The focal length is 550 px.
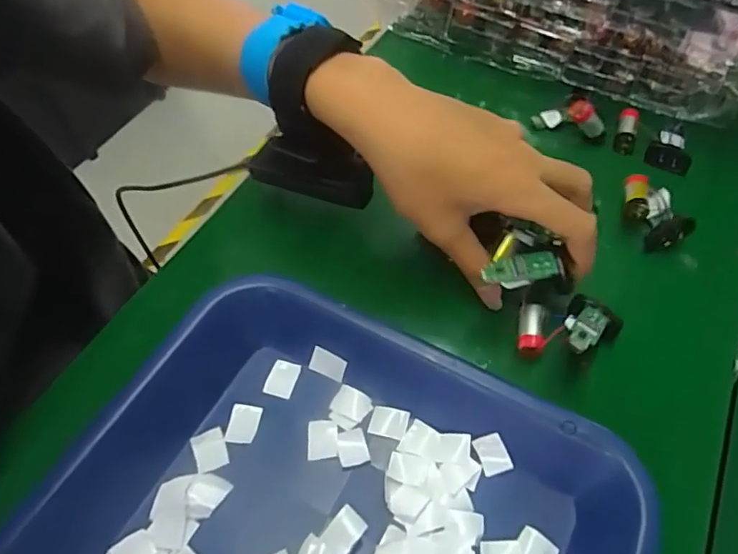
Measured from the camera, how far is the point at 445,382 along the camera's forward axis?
286 mm

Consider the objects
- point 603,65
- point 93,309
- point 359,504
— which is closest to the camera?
point 359,504

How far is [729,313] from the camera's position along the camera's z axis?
1.587 ft

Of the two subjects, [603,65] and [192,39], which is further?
[603,65]

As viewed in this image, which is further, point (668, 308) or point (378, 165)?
point (668, 308)

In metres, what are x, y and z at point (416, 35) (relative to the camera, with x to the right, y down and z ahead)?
(0.043, -0.213, 0.479)

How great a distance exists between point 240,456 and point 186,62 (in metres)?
0.23

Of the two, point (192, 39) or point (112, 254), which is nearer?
point (192, 39)

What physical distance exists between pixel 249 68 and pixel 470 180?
0.14 metres

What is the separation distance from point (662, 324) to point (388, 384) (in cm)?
35.6

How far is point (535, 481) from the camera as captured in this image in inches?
10.92

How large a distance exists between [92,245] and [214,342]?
102 mm

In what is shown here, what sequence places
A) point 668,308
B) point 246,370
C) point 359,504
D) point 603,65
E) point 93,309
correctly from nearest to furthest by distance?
point 359,504 → point 246,370 → point 93,309 → point 603,65 → point 668,308

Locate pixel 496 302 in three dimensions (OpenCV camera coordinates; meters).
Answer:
(0.078, 0.015, 0.328)

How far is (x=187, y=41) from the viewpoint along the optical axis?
0.33 m

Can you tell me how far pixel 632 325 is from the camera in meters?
0.54

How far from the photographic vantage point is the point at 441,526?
268 mm

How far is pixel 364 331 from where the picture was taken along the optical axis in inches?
11.70

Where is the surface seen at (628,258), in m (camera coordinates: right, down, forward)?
(0.262, -0.019, 0.528)

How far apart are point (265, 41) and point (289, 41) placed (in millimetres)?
14

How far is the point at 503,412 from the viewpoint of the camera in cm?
27.7

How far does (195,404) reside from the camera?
1.021 ft

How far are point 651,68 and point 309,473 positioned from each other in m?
0.37
